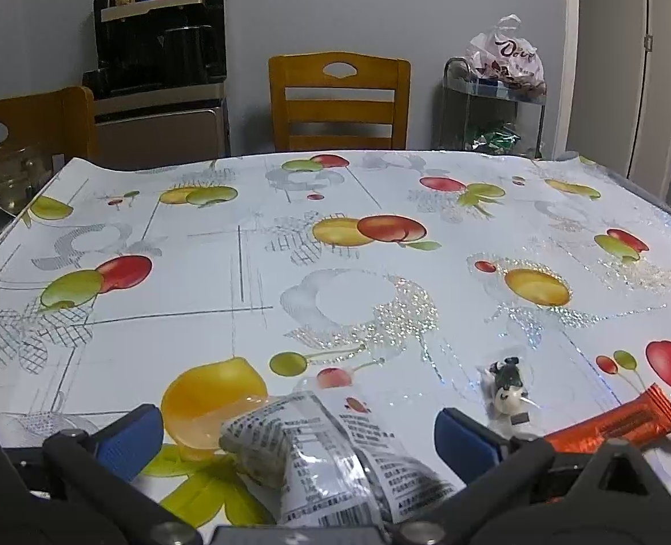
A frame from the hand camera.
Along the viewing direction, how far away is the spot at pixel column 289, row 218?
~0.387 metres.
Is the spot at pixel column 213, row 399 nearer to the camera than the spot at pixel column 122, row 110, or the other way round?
The spot at pixel column 213, row 399.
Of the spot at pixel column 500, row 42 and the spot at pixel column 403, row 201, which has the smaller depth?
The spot at pixel column 403, row 201.
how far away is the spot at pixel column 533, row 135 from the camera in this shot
~1.346 metres.
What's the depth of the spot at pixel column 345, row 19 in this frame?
~1.218 metres.
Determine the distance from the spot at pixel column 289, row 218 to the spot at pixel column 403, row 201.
~0.124 metres.
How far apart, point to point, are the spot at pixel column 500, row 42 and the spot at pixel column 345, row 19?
~0.504 metres.
